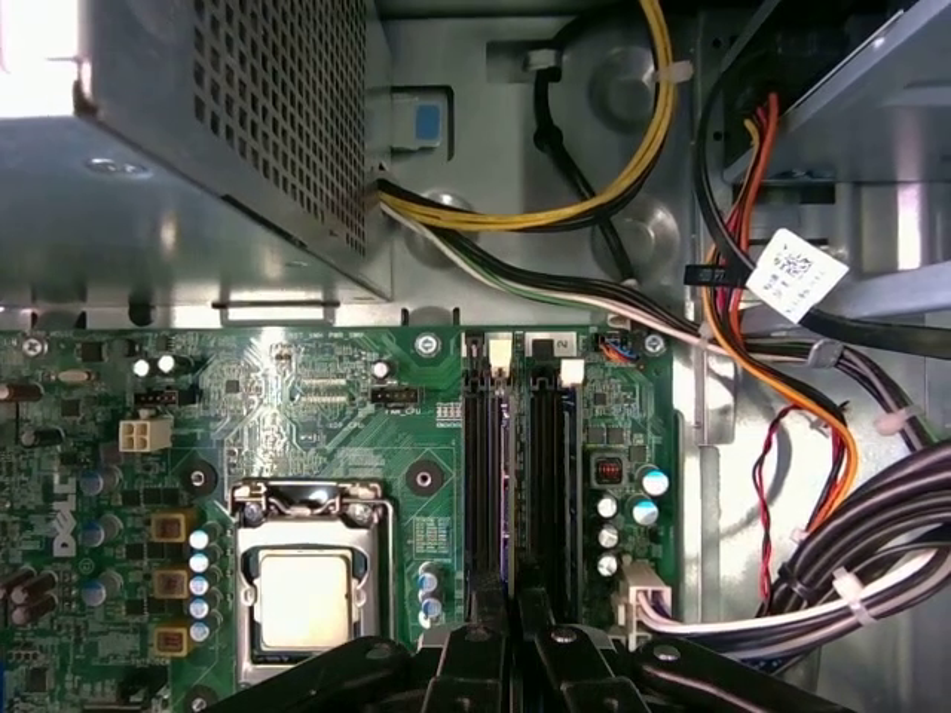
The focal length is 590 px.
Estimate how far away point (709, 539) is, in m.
0.199
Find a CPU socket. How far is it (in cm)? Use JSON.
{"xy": [315, 541], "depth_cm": 18.6}
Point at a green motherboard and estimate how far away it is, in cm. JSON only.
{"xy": [232, 504], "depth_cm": 18.9}
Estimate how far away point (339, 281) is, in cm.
15.0
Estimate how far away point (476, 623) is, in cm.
11.6
